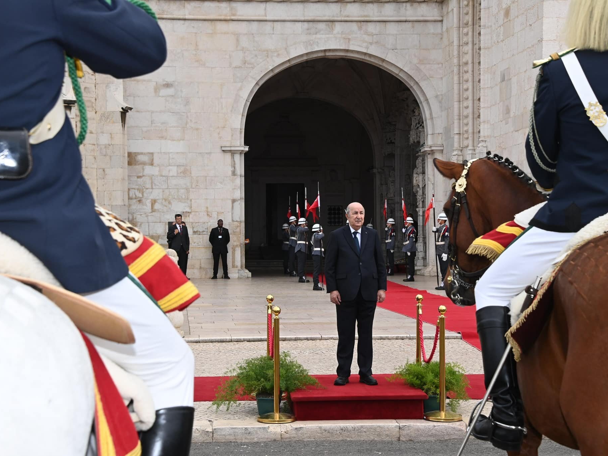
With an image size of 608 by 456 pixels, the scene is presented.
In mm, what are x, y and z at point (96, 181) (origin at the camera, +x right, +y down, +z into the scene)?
(-4873, -1093, 18964)

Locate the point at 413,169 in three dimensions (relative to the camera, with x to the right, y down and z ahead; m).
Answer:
(3.85, -2.07, 28.52)

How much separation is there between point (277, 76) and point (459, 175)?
27148 millimetres

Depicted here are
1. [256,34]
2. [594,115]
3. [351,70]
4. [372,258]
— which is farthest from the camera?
[351,70]

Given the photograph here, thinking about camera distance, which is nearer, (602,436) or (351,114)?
(602,436)

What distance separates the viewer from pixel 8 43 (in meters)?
1.55

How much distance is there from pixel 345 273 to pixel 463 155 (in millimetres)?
14398

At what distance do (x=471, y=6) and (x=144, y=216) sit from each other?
1016cm

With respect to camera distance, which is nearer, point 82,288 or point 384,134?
point 82,288

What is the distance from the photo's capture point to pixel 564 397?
2513mm

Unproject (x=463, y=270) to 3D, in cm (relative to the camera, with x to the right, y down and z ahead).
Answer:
(78, 21, 397)

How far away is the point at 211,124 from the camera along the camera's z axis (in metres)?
21.9

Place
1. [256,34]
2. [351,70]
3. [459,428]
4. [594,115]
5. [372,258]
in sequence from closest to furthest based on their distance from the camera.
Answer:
1. [594,115]
2. [459,428]
3. [372,258]
4. [256,34]
5. [351,70]

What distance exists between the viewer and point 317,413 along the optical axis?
20.7 feet

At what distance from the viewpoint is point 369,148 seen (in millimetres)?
36816

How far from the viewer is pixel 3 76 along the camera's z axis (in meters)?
1.54

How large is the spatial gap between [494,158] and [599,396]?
1.86m

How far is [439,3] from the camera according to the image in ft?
72.4

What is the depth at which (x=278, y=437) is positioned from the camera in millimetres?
6012

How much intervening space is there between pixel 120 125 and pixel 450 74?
8706 millimetres

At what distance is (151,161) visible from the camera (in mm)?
21699

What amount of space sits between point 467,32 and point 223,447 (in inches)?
669
